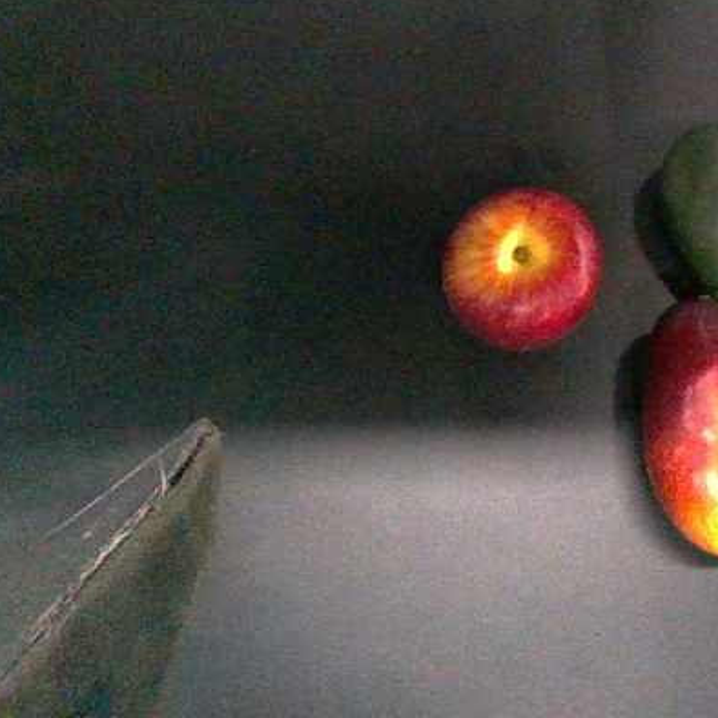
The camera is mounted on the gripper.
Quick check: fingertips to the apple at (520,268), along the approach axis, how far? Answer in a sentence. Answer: The remaining forward travel before the fingers are even with the apple at (520,268) is 23.2 cm.
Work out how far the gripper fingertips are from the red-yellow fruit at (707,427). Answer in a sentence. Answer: The distance separating the red-yellow fruit at (707,427) from the fingertips is 26.3 cm.
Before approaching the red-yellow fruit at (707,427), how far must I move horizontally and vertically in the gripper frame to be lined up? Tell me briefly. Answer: Move 10.7 cm right and 15.4 cm down.
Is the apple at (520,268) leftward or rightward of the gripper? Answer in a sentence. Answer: To line up with the apple at (520,268), the gripper must shift right.
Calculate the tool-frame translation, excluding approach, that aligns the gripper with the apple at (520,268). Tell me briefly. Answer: It's 2.1 cm right and 9.7 cm down.
